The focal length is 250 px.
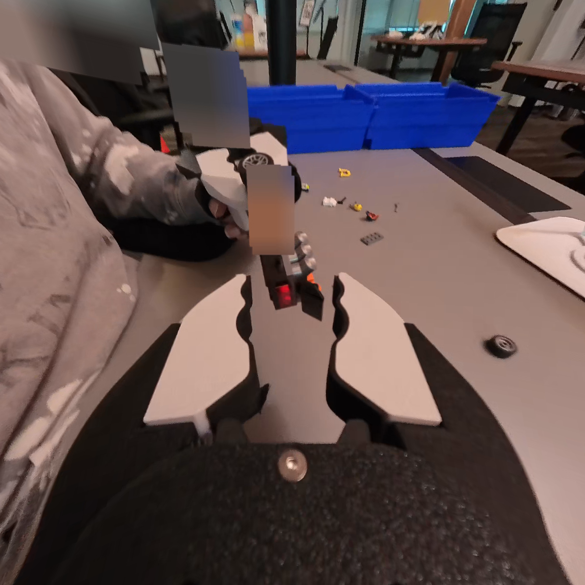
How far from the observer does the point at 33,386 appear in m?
0.167

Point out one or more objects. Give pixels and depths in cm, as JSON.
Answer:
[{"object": "red light", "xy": [283, 292], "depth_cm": 12.3}, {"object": "dark grey plate", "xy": [371, 238], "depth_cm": 35.6}, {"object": "grey table", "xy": [427, 285], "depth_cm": 29.7}, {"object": "loose wheel", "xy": [501, 346], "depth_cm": 23.1}]

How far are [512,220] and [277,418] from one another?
0.468 m

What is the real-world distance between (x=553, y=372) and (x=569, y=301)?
0.115 m

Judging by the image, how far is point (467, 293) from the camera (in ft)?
0.942

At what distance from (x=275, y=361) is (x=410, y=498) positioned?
0.625 feet

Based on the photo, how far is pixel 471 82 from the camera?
3.061 m

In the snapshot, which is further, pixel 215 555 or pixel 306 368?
pixel 306 368

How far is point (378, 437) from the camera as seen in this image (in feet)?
0.216

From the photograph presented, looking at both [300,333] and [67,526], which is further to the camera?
[300,333]

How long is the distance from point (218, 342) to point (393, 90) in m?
0.894

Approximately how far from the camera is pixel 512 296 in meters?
0.285

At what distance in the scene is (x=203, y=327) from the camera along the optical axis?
0.090 m

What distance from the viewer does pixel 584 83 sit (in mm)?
1247

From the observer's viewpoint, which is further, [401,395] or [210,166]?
[210,166]

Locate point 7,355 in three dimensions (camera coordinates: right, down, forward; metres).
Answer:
(-0.181, 0.040, 0.156)

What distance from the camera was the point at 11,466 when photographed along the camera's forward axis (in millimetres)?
159

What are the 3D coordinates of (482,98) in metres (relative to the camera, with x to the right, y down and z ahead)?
(0.422, -0.429, 0.544)
